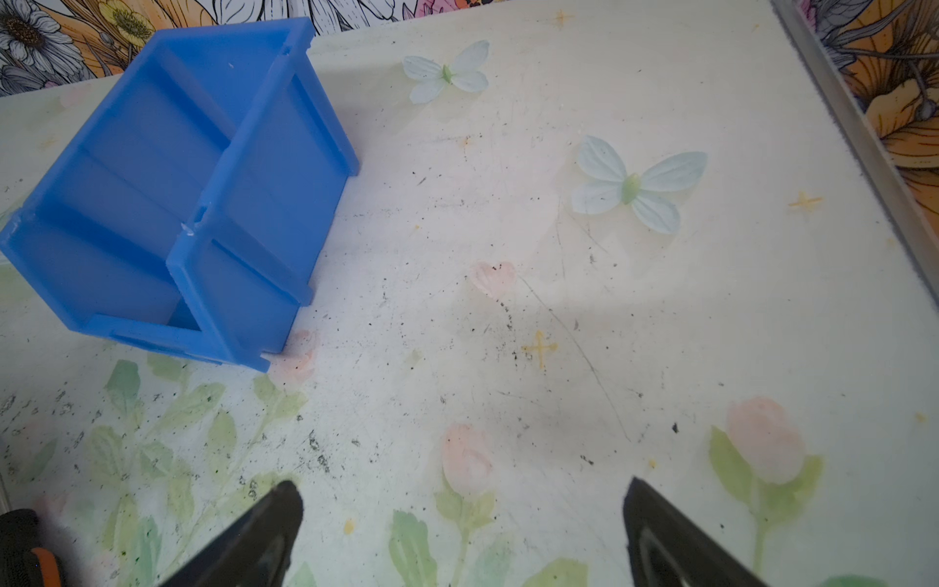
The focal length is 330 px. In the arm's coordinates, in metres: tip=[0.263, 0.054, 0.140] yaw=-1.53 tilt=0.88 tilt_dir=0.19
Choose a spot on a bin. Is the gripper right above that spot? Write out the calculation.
Bin: pixel (168, 177)
Spot straight below the gripper: (493, 475)
Offset right in the picture ≈ -0.276 m
Offset up in the picture ≈ 0.227 m
Picture right, in the arm's axes = (cos(yaw), sin(yaw)) = (cos(-1.53), sin(-1.53)) = (0.041, -0.999)
Picture up, in the arm's axes = (-sin(yaw), cos(yaw)) = (0.999, 0.041)
Move = offset right × picture right + offset up × picture up = -0.276 × (0.041, -0.999) + 0.227 × (0.999, 0.041) = (0.215, 0.285) m
New position = tip + move = (0.263, 0.054) + (0.215, 0.285) = (0.478, 0.339) m
Distance to move = √(0.215² + 0.285²) = 0.357 m
Lined up (within 0.02 m)? 0.357 ≥ 0.02, so no
